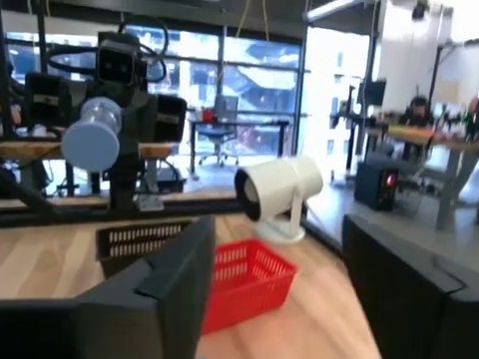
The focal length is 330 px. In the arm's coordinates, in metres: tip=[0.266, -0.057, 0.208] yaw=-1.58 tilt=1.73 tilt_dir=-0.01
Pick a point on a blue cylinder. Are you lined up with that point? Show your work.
Blue cylinder: at (89, 140)
Where the gripper would land if it went straight down: below the picture
Error right in the picture ≈ -0.142 m
Error up in the picture ≈ 0.157 m
Picture right, in the arm's axes = (cos(yaw), sin(yaw)) = (cos(-1.58), sin(-1.58)) = (-0.009, -1.000)
Picture up, in the arm's axes = (-sin(yaw), cos(yaw)) = (1.000, -0.009)
Move = error right × picture right + error up × picture up = -0.142 × (-0.009, -1.000) + 0.157 × (1.000, -0.009) = (0.158, 0.141) m
Goal = tip + move = (0.266, -0.057) + (0.158, 0.141) = (0.424, 0.084) m
Distance to move = √(0.158² + 0.141²) = 0.212 m
Lined up (within 0.02 m)? 0.212 ≥ 0.02, so no
